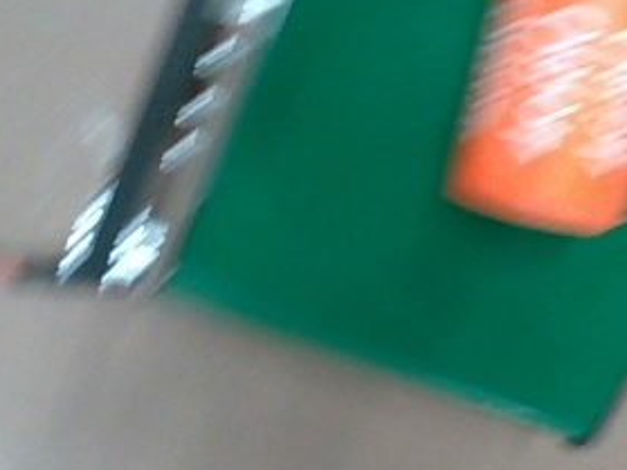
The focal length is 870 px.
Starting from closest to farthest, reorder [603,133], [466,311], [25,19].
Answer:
[603,133]
[466,311]
[25,19]

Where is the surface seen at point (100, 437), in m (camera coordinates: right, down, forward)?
(-0.085, 0.081, 0.344)

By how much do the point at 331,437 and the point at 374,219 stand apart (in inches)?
5.06

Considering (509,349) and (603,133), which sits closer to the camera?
(603,133)

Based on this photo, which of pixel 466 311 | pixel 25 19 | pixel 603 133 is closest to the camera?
pixel 603 133

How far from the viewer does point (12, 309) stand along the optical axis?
32.6cm

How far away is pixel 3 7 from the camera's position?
29.8cm

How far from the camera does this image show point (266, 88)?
248 mm

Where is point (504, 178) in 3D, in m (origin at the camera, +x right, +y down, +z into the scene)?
(0.054, -0.016, 0.248)

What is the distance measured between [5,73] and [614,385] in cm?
23.2

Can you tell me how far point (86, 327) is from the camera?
331 mm

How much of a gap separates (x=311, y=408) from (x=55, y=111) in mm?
151

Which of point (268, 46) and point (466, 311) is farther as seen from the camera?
point (466, 311)

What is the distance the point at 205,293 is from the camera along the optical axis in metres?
0.263

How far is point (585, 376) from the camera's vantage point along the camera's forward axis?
282 millimetres

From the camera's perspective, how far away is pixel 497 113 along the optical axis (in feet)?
0.812

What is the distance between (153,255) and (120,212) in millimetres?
16

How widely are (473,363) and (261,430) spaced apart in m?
0.109

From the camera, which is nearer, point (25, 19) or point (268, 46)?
point (268, 46)

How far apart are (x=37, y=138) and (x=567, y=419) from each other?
0.680 feet

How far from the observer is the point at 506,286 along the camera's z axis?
0.272m

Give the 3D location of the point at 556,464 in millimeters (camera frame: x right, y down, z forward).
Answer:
(105, 99, 371)

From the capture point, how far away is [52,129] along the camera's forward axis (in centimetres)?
31.1
